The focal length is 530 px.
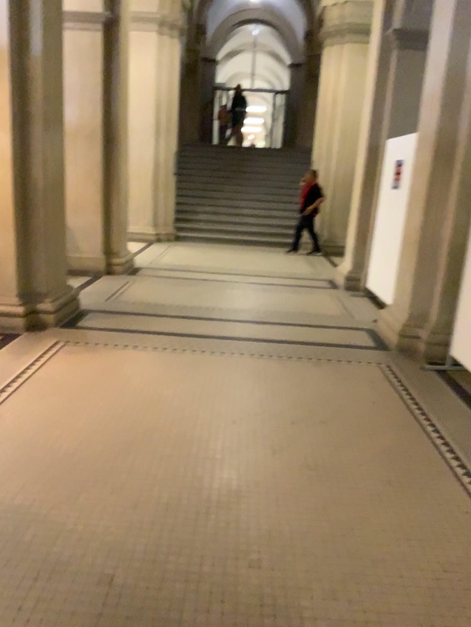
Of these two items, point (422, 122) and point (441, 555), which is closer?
point (441, 555)

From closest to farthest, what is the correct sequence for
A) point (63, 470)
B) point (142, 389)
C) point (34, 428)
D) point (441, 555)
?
point (441, 555) < point (63, 470) < point (34, 428) < point (142, 389)

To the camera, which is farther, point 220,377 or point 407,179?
point 407,179

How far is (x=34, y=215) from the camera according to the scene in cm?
450

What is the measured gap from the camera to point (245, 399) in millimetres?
3477

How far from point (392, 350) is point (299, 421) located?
186 cm

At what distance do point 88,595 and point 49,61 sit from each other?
408 cm

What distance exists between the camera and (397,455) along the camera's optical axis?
113 inches

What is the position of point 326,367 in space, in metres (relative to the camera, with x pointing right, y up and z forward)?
(0.74, -0.49, 4.23)

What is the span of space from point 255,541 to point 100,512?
26.2 inches

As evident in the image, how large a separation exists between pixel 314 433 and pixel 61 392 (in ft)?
5.29

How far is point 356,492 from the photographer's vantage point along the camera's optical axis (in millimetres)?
2506

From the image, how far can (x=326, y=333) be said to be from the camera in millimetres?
4996

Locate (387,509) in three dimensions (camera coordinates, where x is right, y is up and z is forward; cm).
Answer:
(69, -92, 238)

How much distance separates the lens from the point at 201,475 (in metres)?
2.56

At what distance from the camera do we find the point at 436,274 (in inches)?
179

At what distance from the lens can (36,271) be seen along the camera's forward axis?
4.61 metres

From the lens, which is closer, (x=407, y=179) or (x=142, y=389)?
(x=142, y=389)

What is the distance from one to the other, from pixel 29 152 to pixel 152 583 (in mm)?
3684

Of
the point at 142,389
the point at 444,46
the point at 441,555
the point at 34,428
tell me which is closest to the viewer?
the point at 441,555

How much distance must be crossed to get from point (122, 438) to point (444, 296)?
3080 millimetres

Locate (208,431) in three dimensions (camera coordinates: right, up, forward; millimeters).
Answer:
(-149, -712, 3006)

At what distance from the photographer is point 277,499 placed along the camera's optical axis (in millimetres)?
2416
